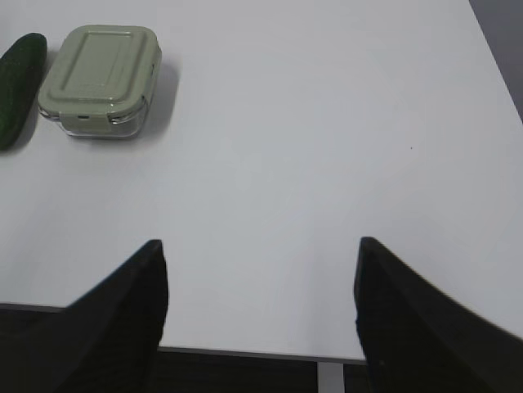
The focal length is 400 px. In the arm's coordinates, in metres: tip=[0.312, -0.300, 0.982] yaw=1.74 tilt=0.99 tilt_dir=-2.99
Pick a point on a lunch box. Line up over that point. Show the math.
Lunch box: at (102, 79)
Where the gripper would land: (251, 369)
Gap right in the image ≈ -0.151 m
Gap up in the image ≈ 0.268 m
Image right, in the arm's axes = (cos(yaw), sin(yaw)) = (cos(1.74), sin(1.74)) = (-0.168, 0.986)
Image up, in the arm's axes = (-sin(yaw), cos(yaw)) = (-0.986, -0.168)
Move = gap right × image right + gap up × image up = -0.151 × (-0.168, 0.986) + 0.268 × (-0.986, -0.168) = (-0.239, -0.194) m
New position = tip + move = (0.312, -0.300) + (-0.239, -0.194) = (0.073, -0.494) m
Length of the move = √((-0.239)² + (-0.194)²) = 0.308 m
Already lined up (within 0.02 m)? 0.308 ≥ 0.02, so no
